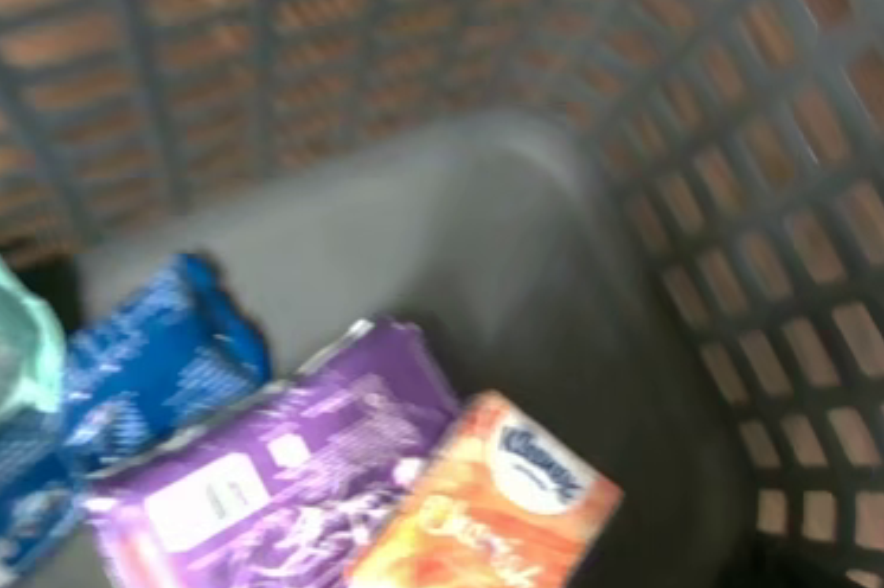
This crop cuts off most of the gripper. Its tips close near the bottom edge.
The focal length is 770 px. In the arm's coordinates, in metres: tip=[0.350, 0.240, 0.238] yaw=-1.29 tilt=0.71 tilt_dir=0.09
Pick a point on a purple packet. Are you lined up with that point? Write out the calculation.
Purple packet: pixel (235, 522)
Where the gripper would land if it went straight down: (259, 519)
Gap right in the picture ≈ -0.008 m
Gap up in the picture ≈ -0.001 m
Picture right, in the arm's axes = (cos(yaw), sin(yaw)) = (cos(-1.29), sin(-1.29)) = (0.277, -0.961)
Picture up, in the arm's axes = (-sin(yaw), cos(yaw)) = (0.961, 0.277)
Move = gap right * picture right + gap up * picture up = -0.008 * (0.277, -0.961) + (-0.001) * (0.961, 0.277) = (-0.003, 0.007) m
New position = tip + move = (0.350, 0.240) + (-0.003, 0.007) = (0.347, 0.247) m
Length of the move = sqrt((-0.003)^2 + 0.007^2) = 0.008 m
Lined up (within 0.02 m)? 0.008 < 0.02, so yes
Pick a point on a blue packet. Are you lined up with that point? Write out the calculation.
Blue packet: pixel (167, 361)
Where the gripper would land if it went straight down: (259, 519)
Gap right in the picture ≈ -0.035 m
Gap up in the picture ≈ 0.055 m
Picture right, in the arm's axes = (cos(yaw), sin(yaw)) = (cos(-1.29), sin(-1.29)) = (0.277, -0.961)
Picture up, in the arm's axes = (-sin(yaw), cos(yaw)) = (0.961, 0.277)
Move = gap right * picture right + gap up * picture up = -0.035 * (0.277, -0.961) + 0.055 * (0.961, 0.277) = (0.043, 0.049) m
New position = tip + move = (0.350, 0.240) + (0.043, 0.049) = (0.393, 0.289) m
Length of the move = sqrt(0.043^2 + 0.049^2) = 0.065 m
Lined up (within 0.02 m)? 0.065 >= 0.02, so no
